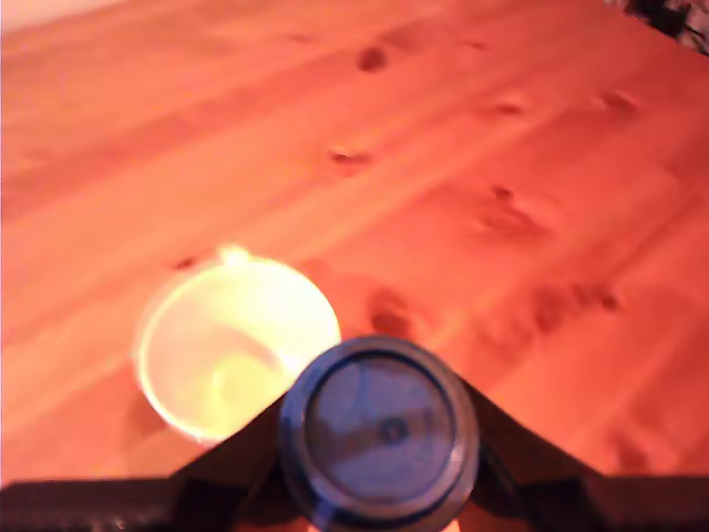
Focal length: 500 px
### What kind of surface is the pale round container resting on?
A wooden surface

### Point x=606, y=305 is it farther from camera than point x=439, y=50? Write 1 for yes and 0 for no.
0

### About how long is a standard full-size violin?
A full-size violin is about 60 cm long.

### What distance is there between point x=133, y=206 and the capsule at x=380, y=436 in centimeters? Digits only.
32.7

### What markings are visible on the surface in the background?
Dark knots and grain lines

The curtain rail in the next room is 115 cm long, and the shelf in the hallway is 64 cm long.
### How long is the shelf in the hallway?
The shelf in the hallway is 64 cm long.

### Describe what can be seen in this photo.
A gripper at the bottom edge holds a round, blue-grey object with a raised rim. Beside it is a pale, brightly lit round container, and the background is filled by a reddish-orange surface.

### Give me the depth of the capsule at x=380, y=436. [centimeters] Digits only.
8.7

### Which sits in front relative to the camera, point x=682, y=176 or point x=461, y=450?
point x=461, y=450

